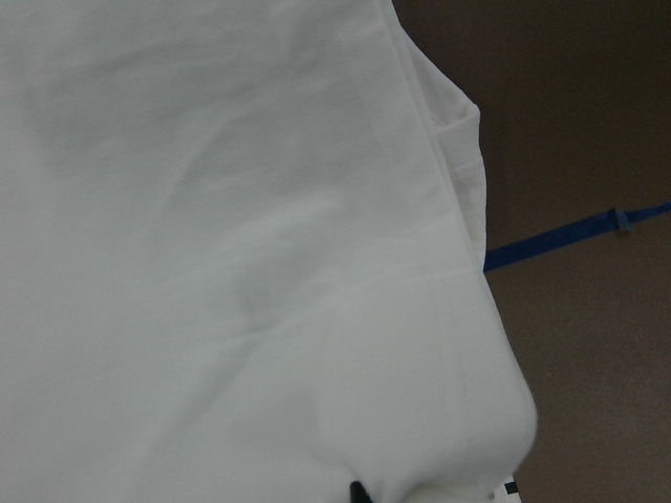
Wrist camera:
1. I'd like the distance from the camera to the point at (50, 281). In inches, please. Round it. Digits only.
9
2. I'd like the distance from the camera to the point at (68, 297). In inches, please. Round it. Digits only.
9
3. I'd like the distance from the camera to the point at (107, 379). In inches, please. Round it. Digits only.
9
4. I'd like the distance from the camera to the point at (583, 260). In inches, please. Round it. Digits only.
10
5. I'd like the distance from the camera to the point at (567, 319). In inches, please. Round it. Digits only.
10
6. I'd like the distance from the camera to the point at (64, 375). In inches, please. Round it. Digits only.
9
